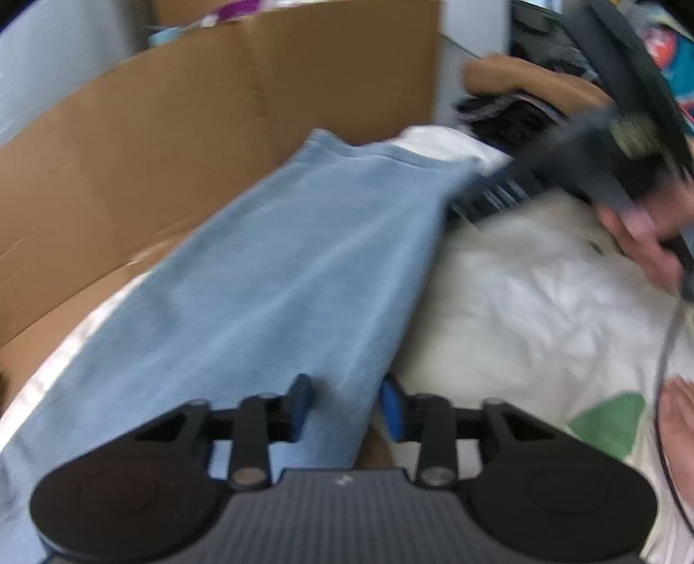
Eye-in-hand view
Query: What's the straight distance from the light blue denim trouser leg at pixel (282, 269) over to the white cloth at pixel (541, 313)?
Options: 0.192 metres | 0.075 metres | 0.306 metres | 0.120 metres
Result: 0.192 metres
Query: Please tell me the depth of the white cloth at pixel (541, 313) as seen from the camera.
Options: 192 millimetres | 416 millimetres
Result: 192 millimetres
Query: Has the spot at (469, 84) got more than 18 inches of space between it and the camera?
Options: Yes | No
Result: No
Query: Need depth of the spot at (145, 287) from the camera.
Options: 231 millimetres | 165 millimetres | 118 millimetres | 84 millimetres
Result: 231 millimetres
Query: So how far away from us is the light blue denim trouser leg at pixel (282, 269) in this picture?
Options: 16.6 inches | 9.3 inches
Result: 9.3 inches
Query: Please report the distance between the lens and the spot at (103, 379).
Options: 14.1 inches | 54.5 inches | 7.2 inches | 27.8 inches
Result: 7.2 inches
